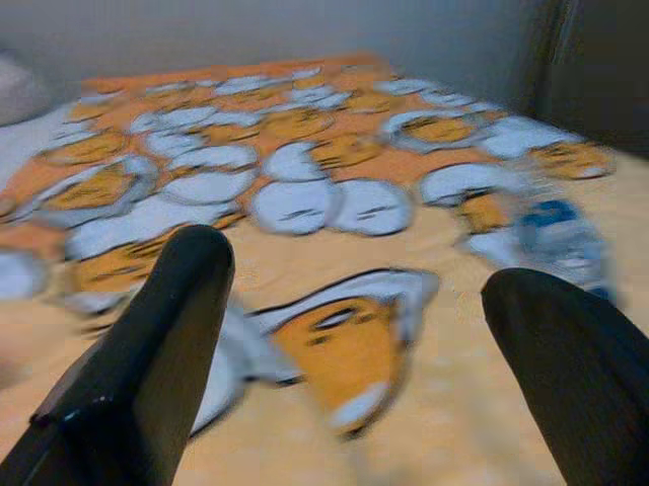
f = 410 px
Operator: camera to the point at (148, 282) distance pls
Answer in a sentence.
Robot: Its depth is about 7.7 centimeters.
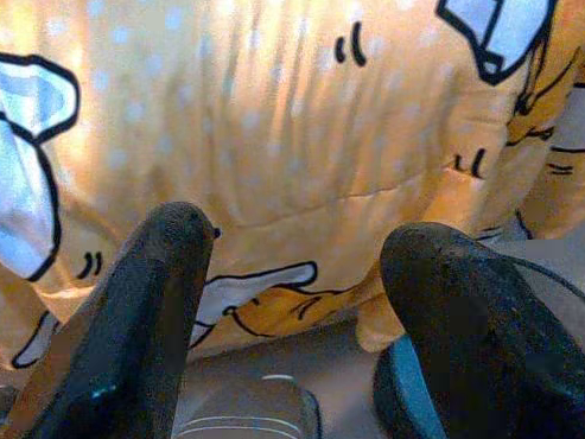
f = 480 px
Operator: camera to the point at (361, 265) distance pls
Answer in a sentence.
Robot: Its depth is about 44.0 centimeters.
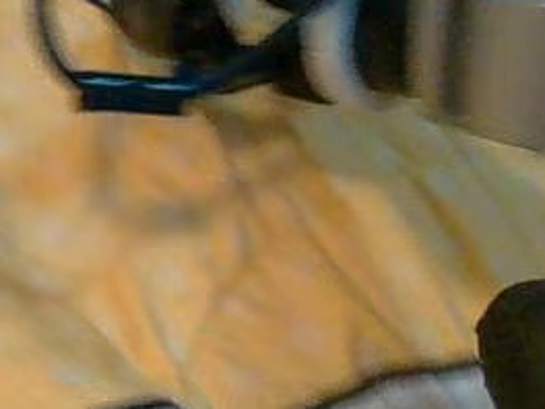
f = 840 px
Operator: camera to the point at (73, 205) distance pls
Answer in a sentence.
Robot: Its depth is about 30.4 centimeters.
